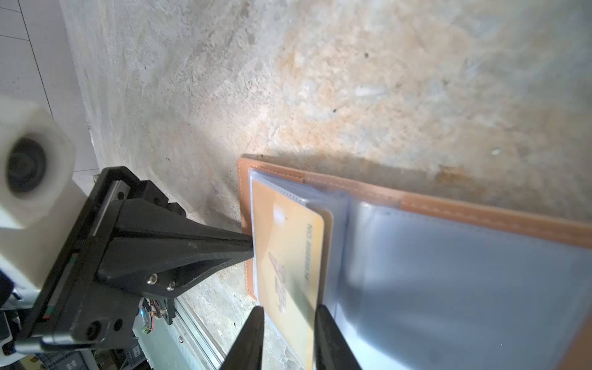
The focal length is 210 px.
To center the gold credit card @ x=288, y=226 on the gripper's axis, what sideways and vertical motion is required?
Right: 0.1 inches and up: 1.4 inches

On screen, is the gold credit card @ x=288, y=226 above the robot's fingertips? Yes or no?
Yes

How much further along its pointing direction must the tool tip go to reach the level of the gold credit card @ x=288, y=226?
Roughly 0.6 inches

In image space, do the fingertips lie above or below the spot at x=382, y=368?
Above

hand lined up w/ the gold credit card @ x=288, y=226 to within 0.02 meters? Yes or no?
No

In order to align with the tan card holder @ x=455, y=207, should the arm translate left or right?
Right

